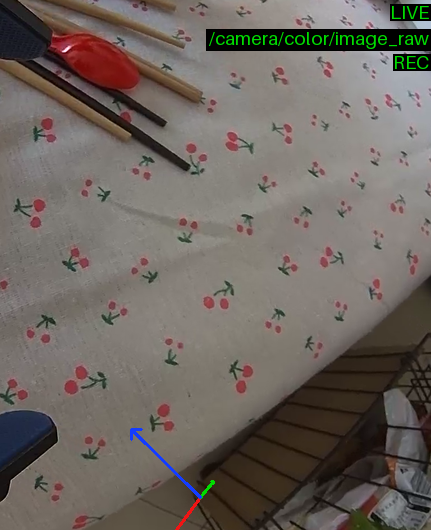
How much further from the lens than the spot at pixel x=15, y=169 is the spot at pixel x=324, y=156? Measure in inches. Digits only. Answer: 3.0
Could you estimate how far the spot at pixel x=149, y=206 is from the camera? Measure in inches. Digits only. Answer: 8.1
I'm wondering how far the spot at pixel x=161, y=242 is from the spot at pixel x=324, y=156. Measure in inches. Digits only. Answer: 4.9
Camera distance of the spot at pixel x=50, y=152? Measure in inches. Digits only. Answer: 7.5
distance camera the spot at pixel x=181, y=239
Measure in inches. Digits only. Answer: 8.3
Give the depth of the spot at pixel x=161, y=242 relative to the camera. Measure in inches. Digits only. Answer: 8.1
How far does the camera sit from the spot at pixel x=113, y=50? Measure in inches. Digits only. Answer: 7.7
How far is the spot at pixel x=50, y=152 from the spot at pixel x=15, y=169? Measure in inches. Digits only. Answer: 0.8
